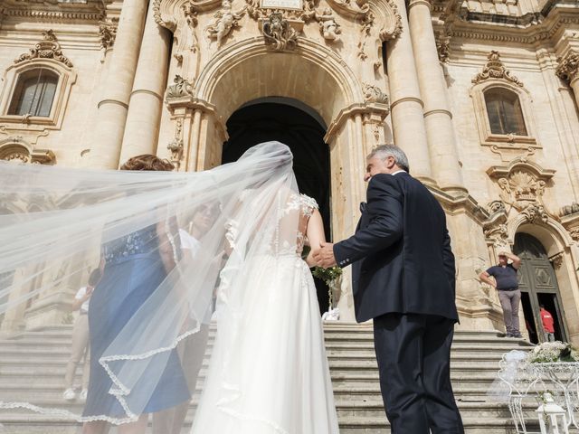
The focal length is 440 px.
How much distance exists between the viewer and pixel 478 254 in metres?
10.1

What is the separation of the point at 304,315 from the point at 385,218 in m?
0.83

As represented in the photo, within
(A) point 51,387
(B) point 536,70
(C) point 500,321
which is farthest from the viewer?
(B) point 536,70

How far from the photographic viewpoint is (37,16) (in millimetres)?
14148

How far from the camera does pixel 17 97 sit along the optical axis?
521 inches

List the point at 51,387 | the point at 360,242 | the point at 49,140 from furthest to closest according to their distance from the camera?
the point at 49,140 → the point at 360,242 → the point at 51,387

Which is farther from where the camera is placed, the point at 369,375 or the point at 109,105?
the point at 109,105

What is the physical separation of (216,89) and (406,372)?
31.4 feet

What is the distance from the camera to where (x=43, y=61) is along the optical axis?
1353 centimetres

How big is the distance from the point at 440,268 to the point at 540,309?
1089cm

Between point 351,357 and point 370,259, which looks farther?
point 351,357

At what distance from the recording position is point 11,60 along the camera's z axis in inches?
535

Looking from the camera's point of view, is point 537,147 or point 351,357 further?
point 537,147

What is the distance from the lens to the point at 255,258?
296 centimetres

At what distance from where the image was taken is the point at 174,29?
11.2m

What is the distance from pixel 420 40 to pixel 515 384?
10525 mm

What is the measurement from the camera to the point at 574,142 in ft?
43.5

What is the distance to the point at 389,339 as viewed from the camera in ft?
8.85

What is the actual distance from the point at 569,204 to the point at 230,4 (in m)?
11.0

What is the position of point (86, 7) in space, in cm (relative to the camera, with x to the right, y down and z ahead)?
(-661, -682, 1423)

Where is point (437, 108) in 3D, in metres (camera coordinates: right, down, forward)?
(3.96, -2.89, 11.70)

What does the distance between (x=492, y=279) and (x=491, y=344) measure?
72.1 inches

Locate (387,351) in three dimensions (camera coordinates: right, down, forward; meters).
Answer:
(0.60, 0.82, 2.66)
